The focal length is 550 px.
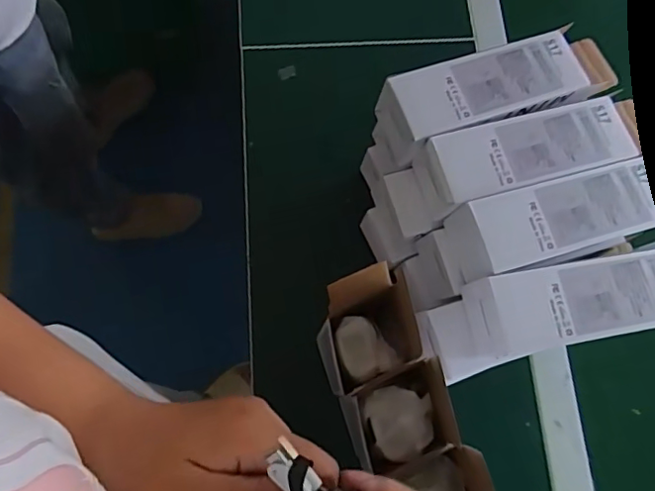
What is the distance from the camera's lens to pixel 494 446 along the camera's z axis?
576 mm

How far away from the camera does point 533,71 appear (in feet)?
1.607

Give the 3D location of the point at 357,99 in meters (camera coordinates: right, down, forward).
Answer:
(0.038, -0.183, 0.692)

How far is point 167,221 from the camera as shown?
1.383m

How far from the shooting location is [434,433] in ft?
1.326

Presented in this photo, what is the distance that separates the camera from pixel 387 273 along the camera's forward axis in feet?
1.415

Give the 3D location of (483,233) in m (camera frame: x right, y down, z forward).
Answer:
(0.124, -0.010, 0.440)

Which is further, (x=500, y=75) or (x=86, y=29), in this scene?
(x=86, y=29)

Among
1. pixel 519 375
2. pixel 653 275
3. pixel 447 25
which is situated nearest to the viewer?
pixel 653 275

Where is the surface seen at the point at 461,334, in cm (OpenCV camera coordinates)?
(11.6, 7.7, 47.9)

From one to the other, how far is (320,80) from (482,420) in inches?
17.32

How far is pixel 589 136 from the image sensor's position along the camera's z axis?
47.5cm

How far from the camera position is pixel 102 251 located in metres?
1.422

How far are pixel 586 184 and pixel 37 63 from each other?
0.699 meters

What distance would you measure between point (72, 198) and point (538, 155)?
969 millimetres

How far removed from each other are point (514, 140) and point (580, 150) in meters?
0.056

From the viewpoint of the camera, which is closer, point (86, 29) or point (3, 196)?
point (3, 196)

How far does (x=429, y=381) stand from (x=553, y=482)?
25.6cm

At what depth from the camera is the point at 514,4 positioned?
1.039m

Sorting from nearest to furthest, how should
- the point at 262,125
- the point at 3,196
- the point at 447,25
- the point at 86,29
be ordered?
the point at 262,125
the point at 447,25
the point at 3,196
the point at 86,29

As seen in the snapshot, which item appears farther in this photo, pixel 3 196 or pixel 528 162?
pixel 3 196

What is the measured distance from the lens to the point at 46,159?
1.068 metres

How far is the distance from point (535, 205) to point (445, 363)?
153 millimetres
